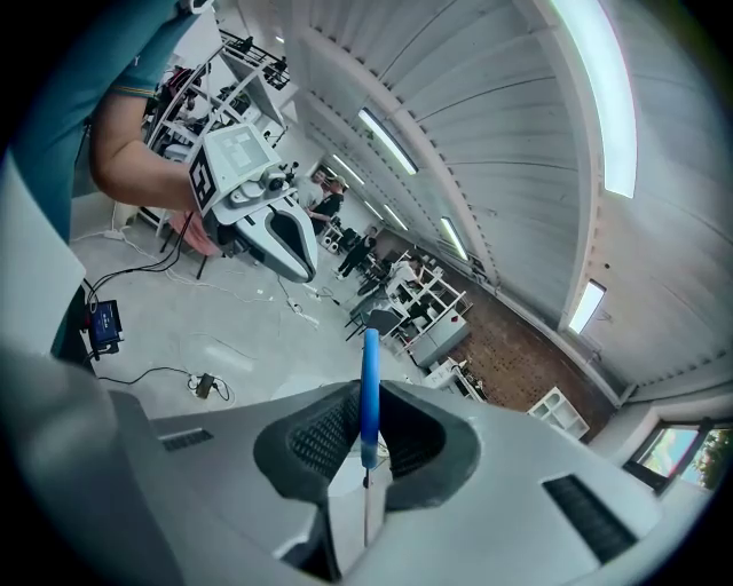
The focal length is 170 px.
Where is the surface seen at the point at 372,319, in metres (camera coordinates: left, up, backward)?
(-0.110, -0.488, -3.167)

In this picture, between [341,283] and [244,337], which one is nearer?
[244,337]

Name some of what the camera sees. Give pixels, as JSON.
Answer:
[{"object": "scissors", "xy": [369, 383]}]

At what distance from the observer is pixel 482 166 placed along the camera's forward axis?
2.211 metres

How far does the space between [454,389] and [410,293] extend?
3923 millimetres

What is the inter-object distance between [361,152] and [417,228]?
3543 millimetres

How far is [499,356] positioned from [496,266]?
275.5 cm

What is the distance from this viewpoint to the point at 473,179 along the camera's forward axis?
104.88 inches

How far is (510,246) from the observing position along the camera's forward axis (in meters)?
3.336

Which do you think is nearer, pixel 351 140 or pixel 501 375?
pixel 501 375

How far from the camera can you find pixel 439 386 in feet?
14.561

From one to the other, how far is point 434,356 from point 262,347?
5.077 metres

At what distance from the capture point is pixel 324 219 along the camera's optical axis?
313.8 centimetres

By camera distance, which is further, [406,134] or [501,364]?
[501,364]

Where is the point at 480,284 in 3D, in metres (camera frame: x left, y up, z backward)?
(-4.091, 0.326, -5.613)

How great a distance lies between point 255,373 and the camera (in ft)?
5.338

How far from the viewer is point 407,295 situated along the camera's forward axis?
728.4cm

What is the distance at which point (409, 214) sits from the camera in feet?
20.925
